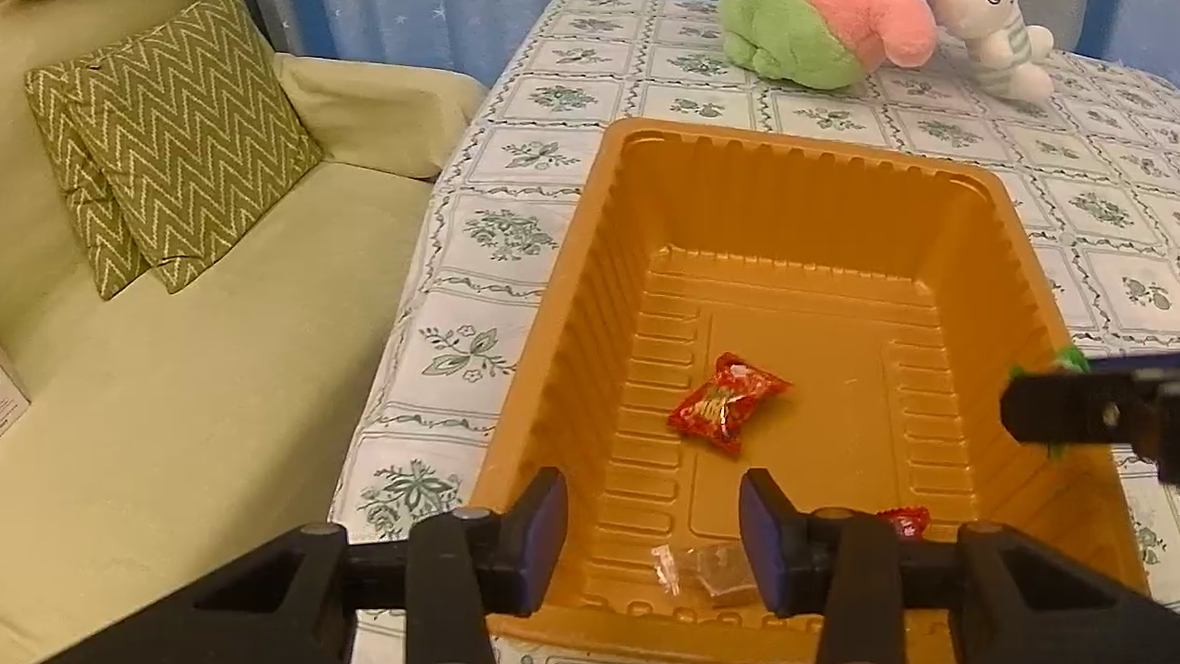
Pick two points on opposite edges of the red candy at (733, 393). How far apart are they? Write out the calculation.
Actual span ~ 4.0 cm
Opposite edges: (699, 438), (755, 366)
Apparent span = sqrt((755 - 699)**2 + (438 - 366)**2) = 91 px
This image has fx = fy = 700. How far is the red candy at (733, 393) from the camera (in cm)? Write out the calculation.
Depth = focal length * actual span / apparent span = 700 * 4.0 / 91 = 30.8 cm
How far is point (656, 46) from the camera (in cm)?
60.0
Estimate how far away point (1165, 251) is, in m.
0.406
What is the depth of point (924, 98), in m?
0.550
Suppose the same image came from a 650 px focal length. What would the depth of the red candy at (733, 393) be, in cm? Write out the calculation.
Depth = focal length * actual span / apparent span = 650 * 4.0 / 91 = 28.6 cm
